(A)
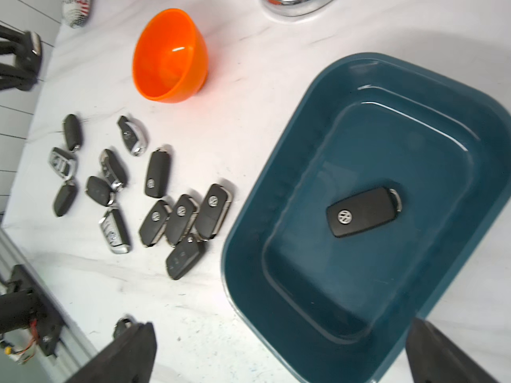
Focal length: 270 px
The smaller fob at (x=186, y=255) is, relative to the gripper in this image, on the left.
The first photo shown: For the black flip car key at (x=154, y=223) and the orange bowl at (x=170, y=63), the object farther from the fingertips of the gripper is the orange bowl.
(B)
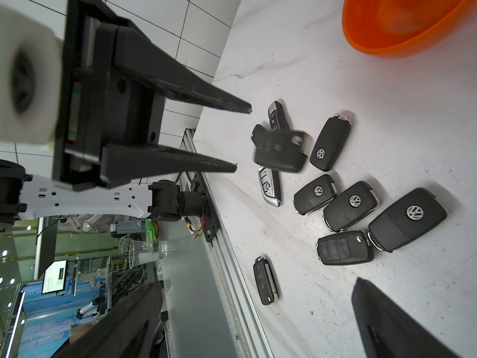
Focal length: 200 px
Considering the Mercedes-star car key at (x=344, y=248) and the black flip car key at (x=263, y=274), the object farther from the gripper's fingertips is the black flip car key.
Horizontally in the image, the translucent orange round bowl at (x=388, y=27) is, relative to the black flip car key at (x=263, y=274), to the right.
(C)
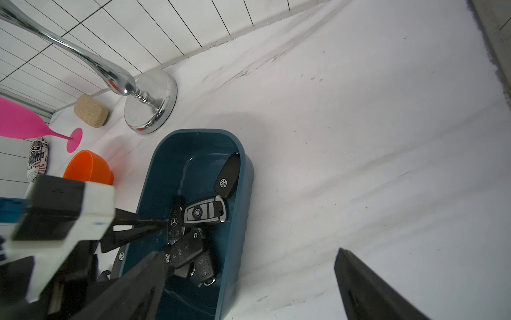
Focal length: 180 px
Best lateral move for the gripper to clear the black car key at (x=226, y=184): right.
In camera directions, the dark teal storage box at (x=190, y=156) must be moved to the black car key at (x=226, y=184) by 0.073 m right, 0.042 m down and 0.058 m back.
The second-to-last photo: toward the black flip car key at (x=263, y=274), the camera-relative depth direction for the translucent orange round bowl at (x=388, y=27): farther
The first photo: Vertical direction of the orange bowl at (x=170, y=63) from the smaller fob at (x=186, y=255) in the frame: up
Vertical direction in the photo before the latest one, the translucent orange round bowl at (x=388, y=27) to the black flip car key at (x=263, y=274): down.
